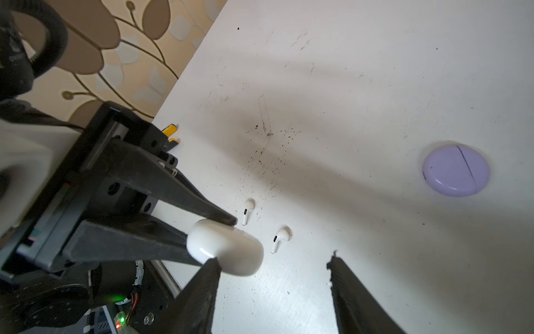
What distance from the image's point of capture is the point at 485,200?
0.592 ft

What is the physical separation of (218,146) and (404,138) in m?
0.288

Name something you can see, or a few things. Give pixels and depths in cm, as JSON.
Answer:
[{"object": "table", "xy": [360, 86], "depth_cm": 27.3}, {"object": "white earbuds", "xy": [278, 238], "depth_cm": 24.9}]

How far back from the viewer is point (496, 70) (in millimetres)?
212

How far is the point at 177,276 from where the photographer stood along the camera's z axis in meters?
0.297

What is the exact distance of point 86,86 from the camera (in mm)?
421

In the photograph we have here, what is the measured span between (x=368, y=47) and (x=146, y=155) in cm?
32.7

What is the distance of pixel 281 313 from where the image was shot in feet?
0.723

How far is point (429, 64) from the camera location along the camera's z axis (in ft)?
0.799

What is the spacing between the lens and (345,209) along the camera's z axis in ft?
0.749

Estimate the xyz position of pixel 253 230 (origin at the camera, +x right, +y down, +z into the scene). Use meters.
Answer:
(-0.028, 0.092, 0.268)

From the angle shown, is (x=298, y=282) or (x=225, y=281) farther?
(x=225, y=281)

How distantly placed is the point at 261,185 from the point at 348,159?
0.130 meters

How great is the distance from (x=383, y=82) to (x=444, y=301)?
241 mm

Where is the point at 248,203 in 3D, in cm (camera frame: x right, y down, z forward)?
(-3.6, 5.6, 27.5)

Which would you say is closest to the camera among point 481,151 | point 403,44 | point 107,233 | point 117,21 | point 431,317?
point 107,233

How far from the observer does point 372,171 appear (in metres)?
0.230

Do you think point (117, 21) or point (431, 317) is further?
point (117, 21)
